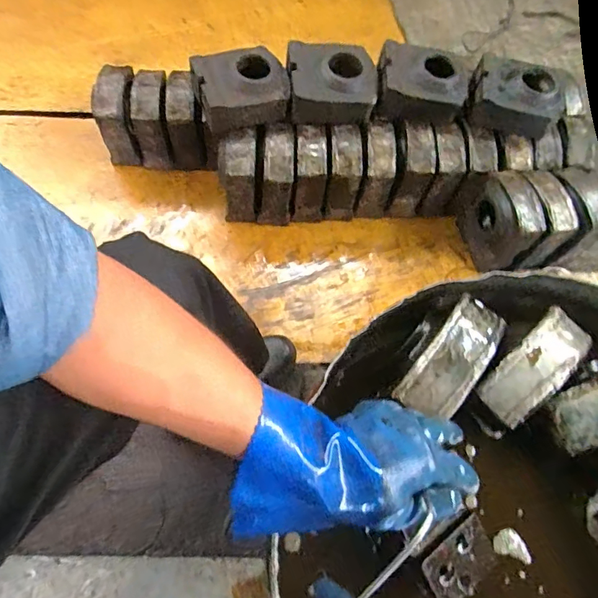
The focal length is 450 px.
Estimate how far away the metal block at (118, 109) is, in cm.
106.6
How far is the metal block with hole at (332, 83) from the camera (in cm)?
97.4
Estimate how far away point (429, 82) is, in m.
0.958
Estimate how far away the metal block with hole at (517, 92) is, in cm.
100.3
